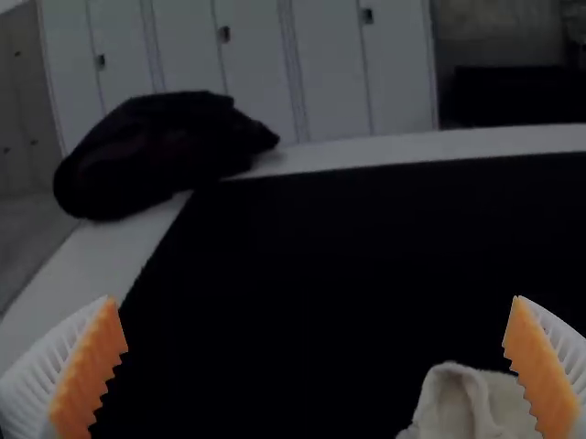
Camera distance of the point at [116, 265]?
25.5 inches

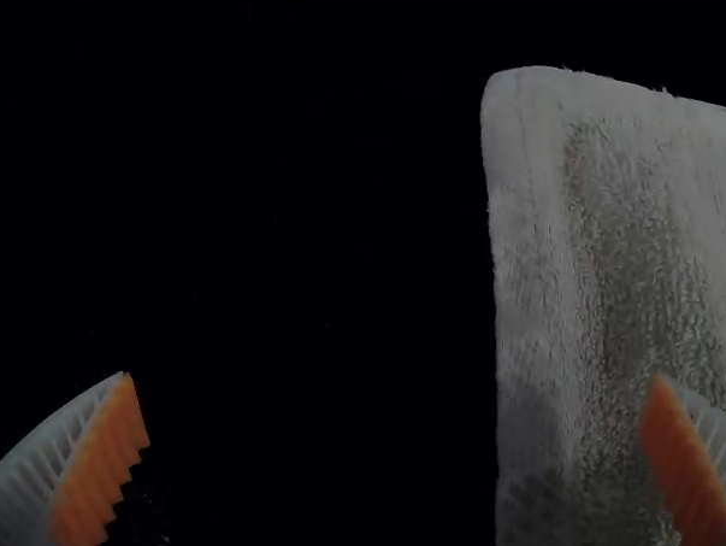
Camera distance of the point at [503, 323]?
5.5 inches

